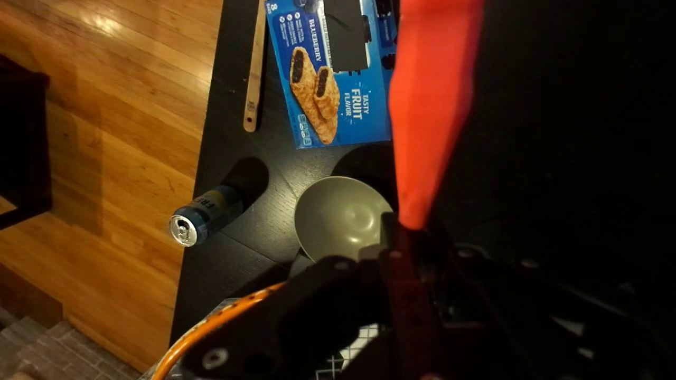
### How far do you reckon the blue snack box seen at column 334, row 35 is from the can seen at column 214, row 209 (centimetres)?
roughly 32.9 cm

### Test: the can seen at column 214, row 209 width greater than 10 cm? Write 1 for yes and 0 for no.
0

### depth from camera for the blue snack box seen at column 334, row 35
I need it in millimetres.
Looks like 482 mm.

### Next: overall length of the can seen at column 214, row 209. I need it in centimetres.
Approximately 12.5 cm.

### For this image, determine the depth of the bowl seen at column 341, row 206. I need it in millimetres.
Looks like 598 mm.

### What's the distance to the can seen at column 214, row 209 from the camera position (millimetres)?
Roughly 625 mm from the viewpoint.

